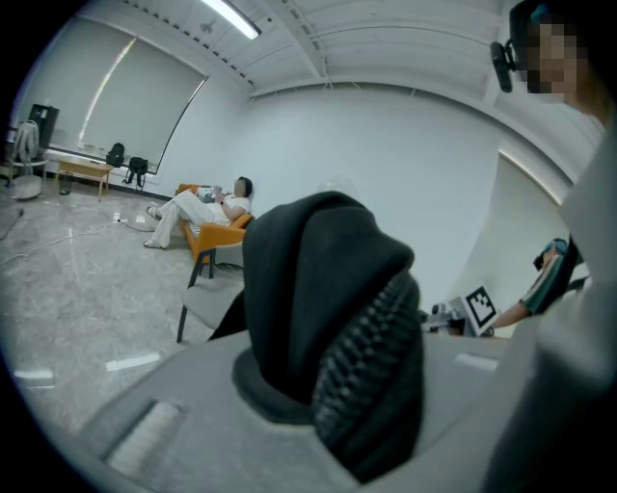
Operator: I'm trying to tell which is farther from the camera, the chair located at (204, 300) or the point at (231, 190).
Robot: point at (231, 190)
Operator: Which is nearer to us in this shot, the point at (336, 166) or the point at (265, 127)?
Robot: point at (336, 166)
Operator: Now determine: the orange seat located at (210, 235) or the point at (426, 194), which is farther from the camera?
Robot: orange seat located at (210, 235)
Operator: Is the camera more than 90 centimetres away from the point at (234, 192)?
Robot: yes
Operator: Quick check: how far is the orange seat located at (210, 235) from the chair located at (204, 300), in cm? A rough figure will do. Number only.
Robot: 77
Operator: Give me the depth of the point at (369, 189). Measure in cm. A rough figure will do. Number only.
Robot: 114
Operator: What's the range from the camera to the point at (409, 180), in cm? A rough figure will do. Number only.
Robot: 101
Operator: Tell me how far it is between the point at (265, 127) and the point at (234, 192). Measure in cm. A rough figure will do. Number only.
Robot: 120
